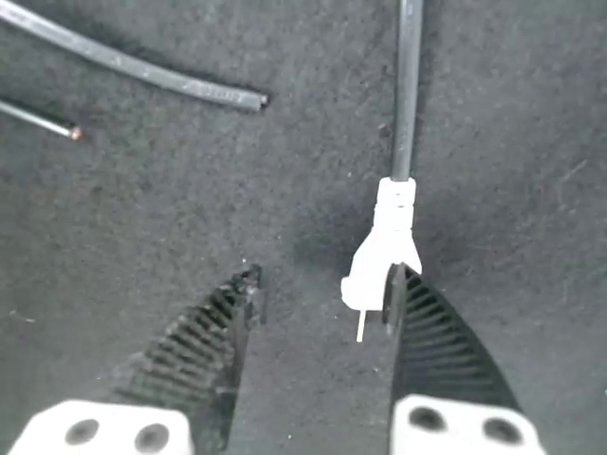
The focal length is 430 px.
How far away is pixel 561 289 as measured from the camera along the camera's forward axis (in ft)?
0.43

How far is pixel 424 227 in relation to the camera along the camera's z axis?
12.2 cm

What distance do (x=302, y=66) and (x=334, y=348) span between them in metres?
0.09

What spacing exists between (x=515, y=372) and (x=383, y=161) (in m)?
0.09

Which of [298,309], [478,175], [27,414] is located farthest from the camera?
[27,414]

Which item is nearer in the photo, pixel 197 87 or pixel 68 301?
pixel 197 87

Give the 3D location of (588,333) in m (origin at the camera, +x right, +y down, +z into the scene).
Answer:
(0.093, 0.036, 0.139)

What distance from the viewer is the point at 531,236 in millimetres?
122

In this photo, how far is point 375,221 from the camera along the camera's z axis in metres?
0.12

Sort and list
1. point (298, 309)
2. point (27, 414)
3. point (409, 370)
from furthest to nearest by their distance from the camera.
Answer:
point (27, 414) > point (298, 309) > point (409, 370)

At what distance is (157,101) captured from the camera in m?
0.11

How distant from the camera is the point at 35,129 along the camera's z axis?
11.3 cm

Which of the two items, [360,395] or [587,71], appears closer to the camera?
[587,71]

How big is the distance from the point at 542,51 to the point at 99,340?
0.507 feet

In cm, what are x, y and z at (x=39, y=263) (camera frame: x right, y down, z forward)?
(-7.9, 1.3, 13.3)

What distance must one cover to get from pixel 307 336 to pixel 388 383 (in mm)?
36

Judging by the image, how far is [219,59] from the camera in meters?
0.10

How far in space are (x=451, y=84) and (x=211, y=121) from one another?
60 millimetres

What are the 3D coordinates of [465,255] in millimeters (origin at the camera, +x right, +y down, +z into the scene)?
(49, 10, 126)

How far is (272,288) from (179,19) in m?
0.08

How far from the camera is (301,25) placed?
0.10 meters

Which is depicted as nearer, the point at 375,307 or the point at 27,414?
the point at 375,307

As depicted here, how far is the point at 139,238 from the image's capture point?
127 millimetres
